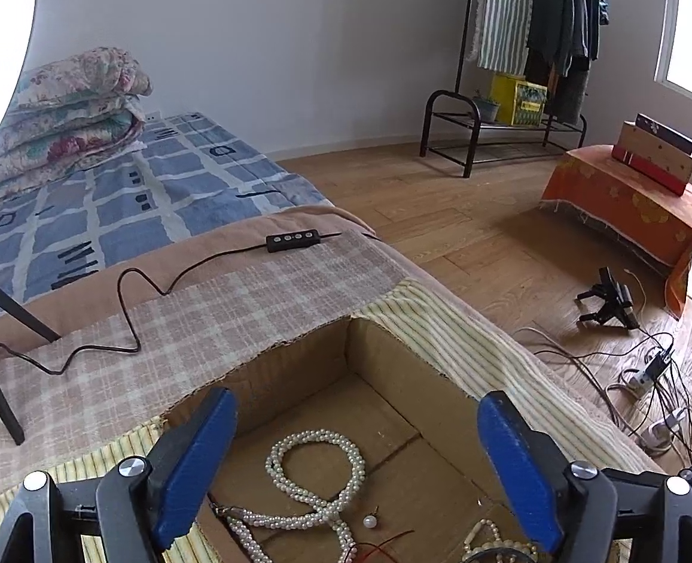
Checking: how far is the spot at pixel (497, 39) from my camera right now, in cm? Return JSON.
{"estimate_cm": 141.8}
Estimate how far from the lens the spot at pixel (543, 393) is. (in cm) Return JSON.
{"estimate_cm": 29.3}
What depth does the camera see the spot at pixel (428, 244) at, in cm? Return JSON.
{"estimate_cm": 113.9}
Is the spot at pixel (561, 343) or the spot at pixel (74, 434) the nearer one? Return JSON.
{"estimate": "spot at pixel (74, 434)"}
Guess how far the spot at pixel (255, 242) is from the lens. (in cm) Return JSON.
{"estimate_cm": 47.0}
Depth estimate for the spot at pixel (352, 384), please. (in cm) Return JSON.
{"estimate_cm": 29.1}
